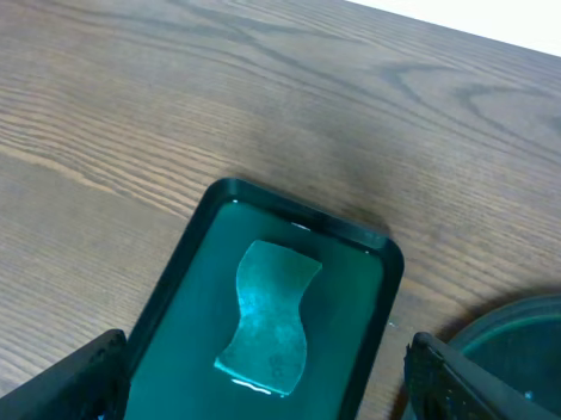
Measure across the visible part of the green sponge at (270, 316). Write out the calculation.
True span: about 11.9 cm
Opposite edges: (253, 389), (287, 248)
Apparent span = sqrt((287 - 253)^2 + (389 - 248)^2) = 145 px
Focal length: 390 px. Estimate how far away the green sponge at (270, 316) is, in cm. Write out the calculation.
Distance = focal length * true span / apparent span = 390 * 11.9 / 145 = 32.0 cm
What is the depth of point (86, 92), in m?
0.451
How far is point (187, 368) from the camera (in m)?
0.336
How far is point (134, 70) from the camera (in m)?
0.461
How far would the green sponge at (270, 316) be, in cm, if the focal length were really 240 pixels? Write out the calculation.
Distance = focal length * true span / apparent span = 240 * 11.9 / 145 = 19.7 cm
